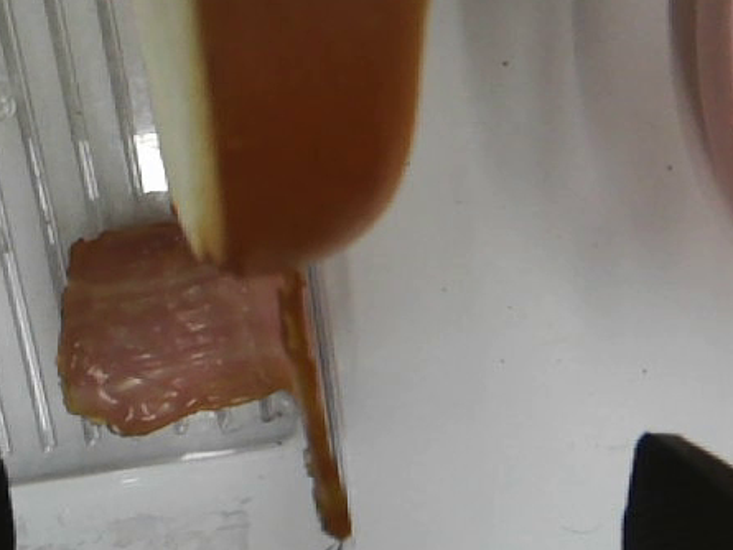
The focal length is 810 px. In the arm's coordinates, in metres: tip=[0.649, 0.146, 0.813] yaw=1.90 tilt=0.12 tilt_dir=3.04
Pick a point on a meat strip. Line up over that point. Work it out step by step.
Meat strip: at (175, 344)
Spot straight below the gripper: (300, 367)
Offset right in the picture: about -0.027 m
Offset up in the picture: about 0.002 m
Picture right, in the arm's axes = (cos(yaw), sin(yaw)) = (cos(1.90), sin(1.90)) = (-0.323, 0.946)
Picture up, in the arm's axes = (-sin(yaw), cos(yaw)) = (-0.946, -0.323)
Move = offset right * picture right + offset up * picture up = -0.027 * (-0.323, 0.946) + 0.002 * (-0.946, -0.323) = (0.007, -0.026) m
Goal = tip + move = (0.649, 0.146) + (0.007, -0.026) = (0.656, 0.120) m
Distance to move = sqrt(0.007^2 + (-0.026)^2) = 0.027 m
Lined up before the move (within 0.02 m)? 0.027 >= 0.02, so no
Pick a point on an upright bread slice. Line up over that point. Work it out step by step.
Upright bread slice: at (290, 73)
Spot straight below the gripper: (300, 367)
Offset right in the picture: about -0.006 m
Offset up in the picture: about 0.061 m
Picture right, in the arm's axes = (cos(yaw), sin(yaw)) = (cos(1.90), sin(1.90)) = (-0.323, 0.946)
Picture up, in the arm's axes = (-sin(yaw), cos(yaw)) = (-0.946, -0.323)
Move = offset right * picture right + offset up * picture up = -0.006 * (-0.323, 0.946) + 0.061 * (-0.946, -0.323) = (-0.056, -0.025) m
Goal = tip + move = (0.649, 0.146) + (-0.056, -0.025) = (0.593, 0.121) m
Distance to move = sqrt((-0.056)^2 + (-0.025)^2) = 0.061 m
Lined up before the move (within 0.02 m)? 0.061 >= 0.02, so no
